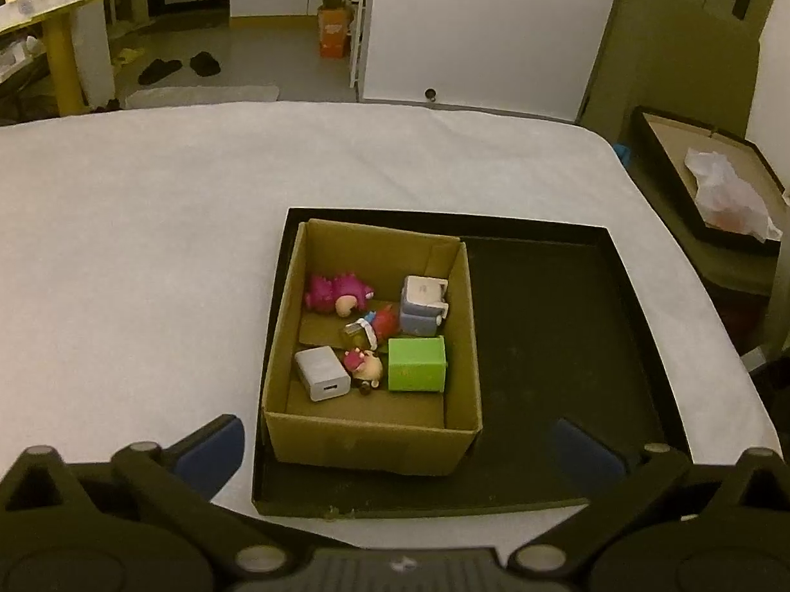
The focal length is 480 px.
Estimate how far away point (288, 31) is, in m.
2.306
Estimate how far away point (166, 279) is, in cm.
48.4
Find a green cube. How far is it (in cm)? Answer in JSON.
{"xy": [416, 371], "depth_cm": 39.2}
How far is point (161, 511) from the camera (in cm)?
6.8
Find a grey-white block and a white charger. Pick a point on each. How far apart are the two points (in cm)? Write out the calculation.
Grey-white block: pixel (423, 304), depth ≈ 43.3 cm
White charger: pixel (321, 373), depth ≈ 39.3 cm
Difference across the image ≈ 10.3 cm
Depth difference = 43.3 - 39.3 = 4.0 cm
Distance = sqrt(difference across the image^2 + depth difference^2) = sqrt(10.3^2 + 4.0^2) = 11.0 cm
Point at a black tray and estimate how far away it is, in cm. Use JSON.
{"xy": [555, 327], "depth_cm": 50.2}
